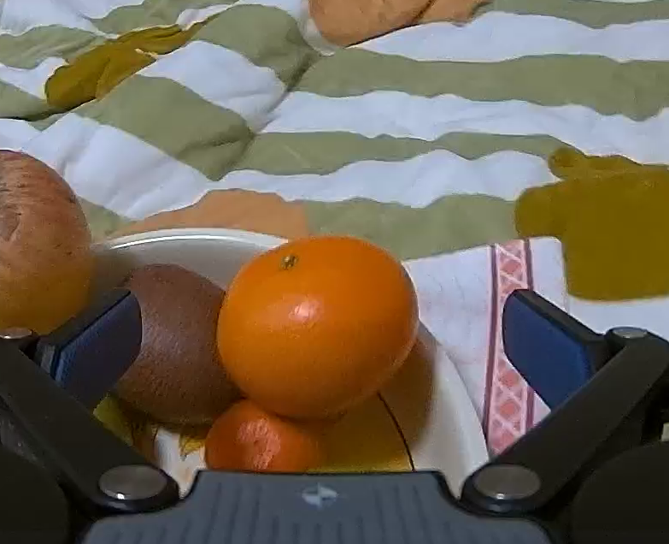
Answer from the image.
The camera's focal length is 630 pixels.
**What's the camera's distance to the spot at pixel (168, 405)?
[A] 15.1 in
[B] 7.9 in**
B

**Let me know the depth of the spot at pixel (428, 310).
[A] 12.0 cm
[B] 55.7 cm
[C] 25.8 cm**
C

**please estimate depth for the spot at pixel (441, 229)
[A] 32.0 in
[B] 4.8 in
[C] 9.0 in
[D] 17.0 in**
D

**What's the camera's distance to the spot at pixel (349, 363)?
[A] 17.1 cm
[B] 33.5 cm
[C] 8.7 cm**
A

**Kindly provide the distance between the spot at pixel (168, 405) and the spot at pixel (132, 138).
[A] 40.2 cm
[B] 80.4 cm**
A

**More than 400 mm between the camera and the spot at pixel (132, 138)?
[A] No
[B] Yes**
B

